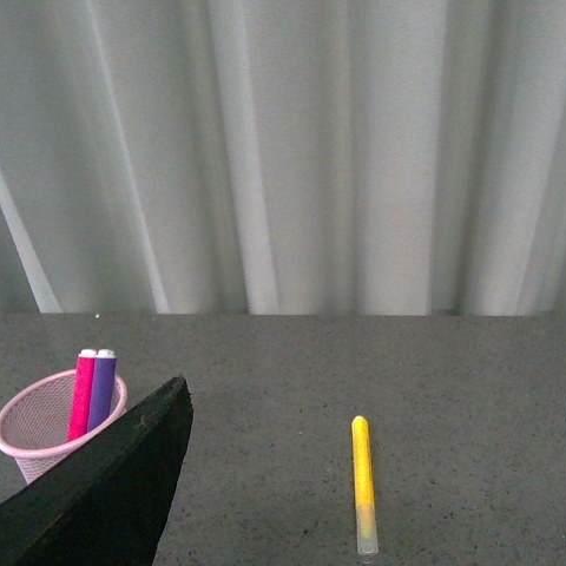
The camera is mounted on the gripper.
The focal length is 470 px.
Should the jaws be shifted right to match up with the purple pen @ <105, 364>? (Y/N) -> N
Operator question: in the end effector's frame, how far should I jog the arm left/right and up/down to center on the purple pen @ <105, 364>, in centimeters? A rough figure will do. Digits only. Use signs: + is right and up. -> (-19, -17)
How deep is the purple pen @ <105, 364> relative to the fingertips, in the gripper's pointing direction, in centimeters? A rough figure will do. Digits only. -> 21
